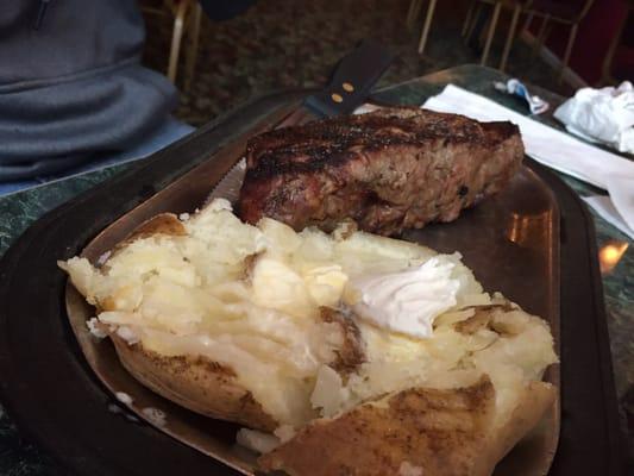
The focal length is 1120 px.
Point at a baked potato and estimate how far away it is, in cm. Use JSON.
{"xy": [320, 343], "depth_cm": 35.3}
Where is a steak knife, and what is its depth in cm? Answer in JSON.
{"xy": [324, 101], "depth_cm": 54.1}
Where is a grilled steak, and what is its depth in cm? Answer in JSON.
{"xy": [378, 169], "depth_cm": 46.0}
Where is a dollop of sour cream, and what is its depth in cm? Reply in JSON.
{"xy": [407, 296], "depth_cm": 37.3}
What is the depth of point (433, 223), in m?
0.499
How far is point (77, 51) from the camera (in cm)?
53.3
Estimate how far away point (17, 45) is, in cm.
51.3
